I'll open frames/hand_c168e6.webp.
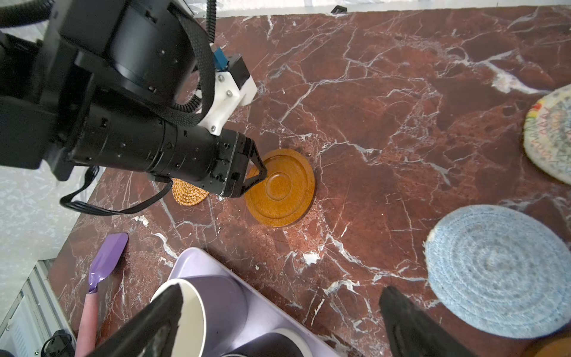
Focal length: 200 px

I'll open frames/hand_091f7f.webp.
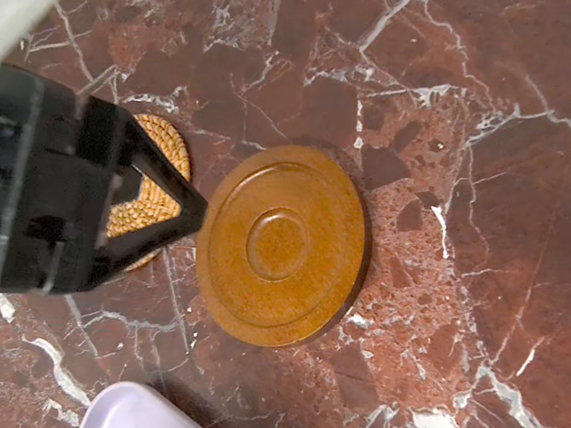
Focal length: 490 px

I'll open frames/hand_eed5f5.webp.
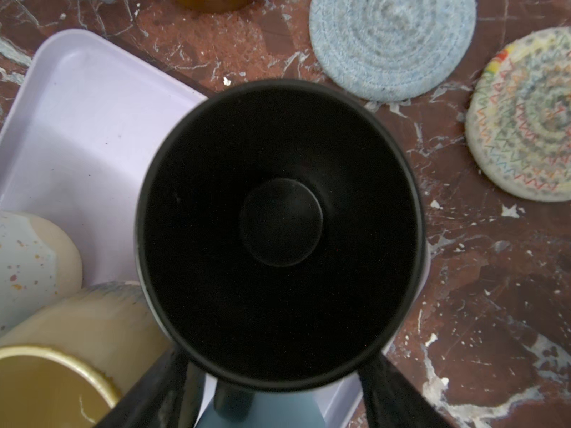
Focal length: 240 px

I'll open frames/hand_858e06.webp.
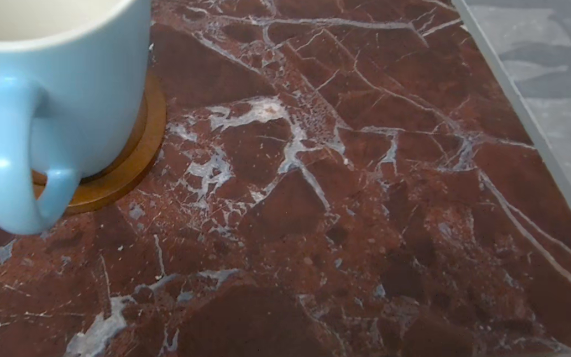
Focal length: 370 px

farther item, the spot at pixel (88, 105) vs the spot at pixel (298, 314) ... the spot at pixel (298, 314)
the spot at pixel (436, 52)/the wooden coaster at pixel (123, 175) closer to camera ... the wooden coaster at pixel (123, 175)
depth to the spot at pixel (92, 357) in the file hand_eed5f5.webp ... 0.089 metres
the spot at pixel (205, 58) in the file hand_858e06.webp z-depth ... 0.244 metres
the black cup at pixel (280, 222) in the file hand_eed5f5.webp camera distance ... 0.167 metres
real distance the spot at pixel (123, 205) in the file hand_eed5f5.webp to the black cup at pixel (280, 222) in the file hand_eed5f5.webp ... 0.119 metres
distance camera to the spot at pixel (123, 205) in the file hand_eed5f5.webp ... 0.174 metres
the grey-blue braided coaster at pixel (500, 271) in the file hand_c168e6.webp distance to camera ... 0.184 metres
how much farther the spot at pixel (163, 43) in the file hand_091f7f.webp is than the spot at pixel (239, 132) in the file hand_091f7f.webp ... 0.058 metres
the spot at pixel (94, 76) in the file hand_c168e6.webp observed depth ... 0.119 metres
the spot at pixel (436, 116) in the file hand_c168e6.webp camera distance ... 0.246 metres
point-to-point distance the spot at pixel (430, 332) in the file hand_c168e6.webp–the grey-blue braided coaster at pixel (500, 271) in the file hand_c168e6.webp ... 0.198 metres
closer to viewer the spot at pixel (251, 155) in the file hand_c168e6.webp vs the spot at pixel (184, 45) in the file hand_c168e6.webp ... the spot at pixel (184, 45) in the file hand_c168e6.webp
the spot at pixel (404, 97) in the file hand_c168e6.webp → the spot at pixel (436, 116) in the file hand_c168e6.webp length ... 0.045 metres
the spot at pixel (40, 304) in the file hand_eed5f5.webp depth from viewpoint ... 0.131 metres
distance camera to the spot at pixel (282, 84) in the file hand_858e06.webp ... 0.254 metres
